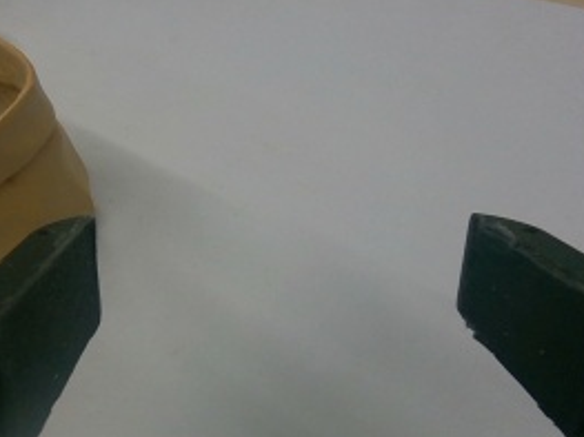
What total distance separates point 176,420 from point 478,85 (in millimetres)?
219

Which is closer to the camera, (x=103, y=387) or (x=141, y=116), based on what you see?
(x=103, y=387)

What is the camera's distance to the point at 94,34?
0.951ft

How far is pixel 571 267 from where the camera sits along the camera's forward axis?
8.1 centimetres

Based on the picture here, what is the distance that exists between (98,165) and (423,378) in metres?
0.166

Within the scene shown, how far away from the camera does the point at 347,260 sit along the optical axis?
7.65 inches

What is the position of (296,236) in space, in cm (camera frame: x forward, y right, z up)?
(20.0, 0.1, -0.7)

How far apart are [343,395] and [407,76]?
0.578ft

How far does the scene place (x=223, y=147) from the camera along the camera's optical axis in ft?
0.756

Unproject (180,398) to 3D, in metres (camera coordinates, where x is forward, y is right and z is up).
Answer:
(0.159, -0.037, -0.060)

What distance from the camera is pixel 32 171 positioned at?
0.479 ft

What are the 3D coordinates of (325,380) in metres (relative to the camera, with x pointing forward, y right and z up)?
(0.165, 0.011, -0.054)

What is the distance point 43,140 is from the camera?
0.146 metres

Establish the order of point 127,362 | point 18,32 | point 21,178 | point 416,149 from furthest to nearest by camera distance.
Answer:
point 18,32 → point 416,149 → point 127,362 → point 21,178

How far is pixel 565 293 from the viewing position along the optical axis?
0.255ft

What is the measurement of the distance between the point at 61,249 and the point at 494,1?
0.319m

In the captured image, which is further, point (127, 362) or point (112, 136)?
point (112, 136)

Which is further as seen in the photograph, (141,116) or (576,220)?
(141,116)

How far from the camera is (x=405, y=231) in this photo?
0.669 feet

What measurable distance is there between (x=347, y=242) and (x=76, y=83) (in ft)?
0.586

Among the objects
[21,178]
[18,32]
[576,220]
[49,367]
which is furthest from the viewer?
[18,32]

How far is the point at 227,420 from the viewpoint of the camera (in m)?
0.155

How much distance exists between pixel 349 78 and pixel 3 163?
184 mm
